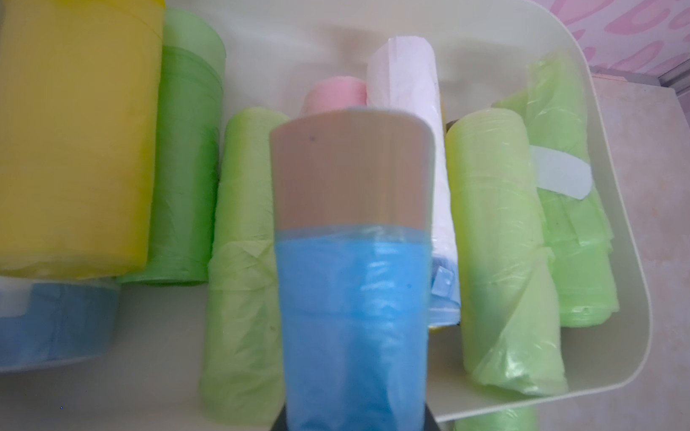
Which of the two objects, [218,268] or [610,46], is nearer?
[218,268]

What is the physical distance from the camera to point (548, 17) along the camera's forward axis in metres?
0.219

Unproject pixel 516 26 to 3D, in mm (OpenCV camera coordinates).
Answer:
(137, -141, 227)

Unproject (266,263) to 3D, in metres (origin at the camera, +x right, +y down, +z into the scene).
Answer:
(-0.038, 0.022, 0.139)

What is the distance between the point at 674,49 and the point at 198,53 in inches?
23.31

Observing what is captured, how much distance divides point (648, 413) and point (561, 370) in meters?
0.234

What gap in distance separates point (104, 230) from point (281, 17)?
0.608 feet

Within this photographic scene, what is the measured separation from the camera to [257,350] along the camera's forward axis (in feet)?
0.425

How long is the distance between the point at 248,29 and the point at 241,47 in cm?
1.3

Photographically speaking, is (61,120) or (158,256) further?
(158,256)

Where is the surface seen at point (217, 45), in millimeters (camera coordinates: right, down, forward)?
(-79, -99, 184)

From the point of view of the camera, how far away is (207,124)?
0.164m

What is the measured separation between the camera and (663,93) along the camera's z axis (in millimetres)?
394

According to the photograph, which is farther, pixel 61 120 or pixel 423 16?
pixel 423 16

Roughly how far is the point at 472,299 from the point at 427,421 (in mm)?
87

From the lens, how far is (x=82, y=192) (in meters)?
0.101

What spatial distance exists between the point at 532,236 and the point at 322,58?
19.9 centimetres

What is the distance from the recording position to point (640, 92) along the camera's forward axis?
37.7 centimetres

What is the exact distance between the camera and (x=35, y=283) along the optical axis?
118 millimetres

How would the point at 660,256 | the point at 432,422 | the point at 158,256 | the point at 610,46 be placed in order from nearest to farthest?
the point at 432,422
the point at 158,256
the point at 660,256
the point at 610,46

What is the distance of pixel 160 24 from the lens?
146mm

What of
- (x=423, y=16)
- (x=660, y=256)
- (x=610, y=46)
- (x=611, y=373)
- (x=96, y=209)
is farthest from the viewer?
(x=610, y=46)

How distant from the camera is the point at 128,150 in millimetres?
117
